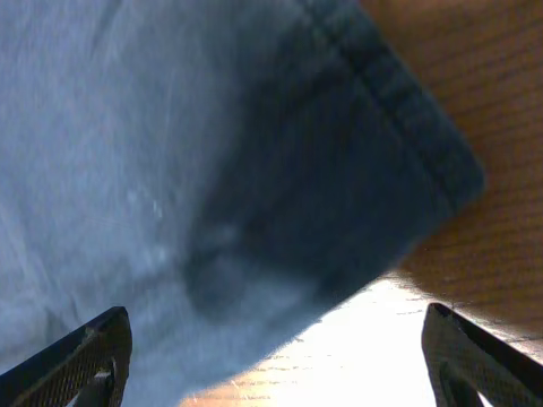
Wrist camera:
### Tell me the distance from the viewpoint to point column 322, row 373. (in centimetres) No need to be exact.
12 cm

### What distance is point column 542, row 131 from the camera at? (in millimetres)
91 mm

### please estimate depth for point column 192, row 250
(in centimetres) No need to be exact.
14 cm

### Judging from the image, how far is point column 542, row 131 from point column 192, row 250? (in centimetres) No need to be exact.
11 cm

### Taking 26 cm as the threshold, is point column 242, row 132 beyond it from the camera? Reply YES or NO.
NO

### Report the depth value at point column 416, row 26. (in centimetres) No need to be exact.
10 cm

